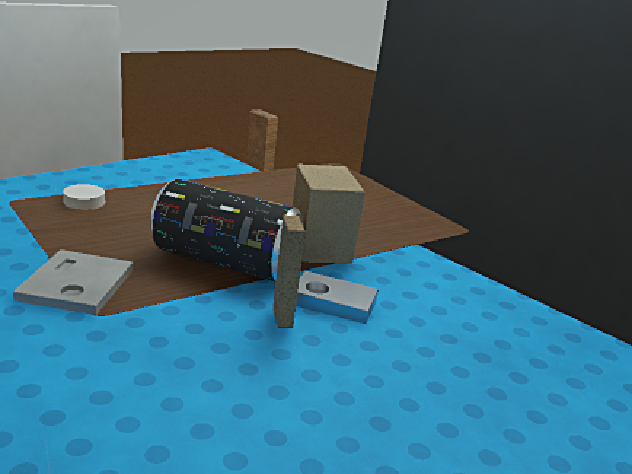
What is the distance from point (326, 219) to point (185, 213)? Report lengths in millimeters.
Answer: 128
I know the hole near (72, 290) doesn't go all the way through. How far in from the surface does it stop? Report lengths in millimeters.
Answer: 4
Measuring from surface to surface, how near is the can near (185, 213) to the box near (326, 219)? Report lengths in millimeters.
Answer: 7
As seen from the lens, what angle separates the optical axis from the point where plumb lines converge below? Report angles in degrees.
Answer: 66
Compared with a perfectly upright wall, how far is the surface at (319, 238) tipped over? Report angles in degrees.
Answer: 0
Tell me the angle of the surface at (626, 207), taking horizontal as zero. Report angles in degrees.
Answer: 90
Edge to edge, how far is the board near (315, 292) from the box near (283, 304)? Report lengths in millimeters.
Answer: 9
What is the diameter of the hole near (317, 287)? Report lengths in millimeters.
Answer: 20
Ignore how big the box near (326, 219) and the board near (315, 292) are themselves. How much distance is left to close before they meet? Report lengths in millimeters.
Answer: 40
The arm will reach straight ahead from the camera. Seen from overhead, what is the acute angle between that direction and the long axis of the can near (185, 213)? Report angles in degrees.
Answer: 74
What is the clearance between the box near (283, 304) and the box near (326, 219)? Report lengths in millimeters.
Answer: 88
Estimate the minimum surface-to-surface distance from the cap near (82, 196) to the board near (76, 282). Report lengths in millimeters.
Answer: 108
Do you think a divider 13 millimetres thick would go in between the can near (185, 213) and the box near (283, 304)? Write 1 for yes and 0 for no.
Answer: 1
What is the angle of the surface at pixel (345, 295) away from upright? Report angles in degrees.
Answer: 90
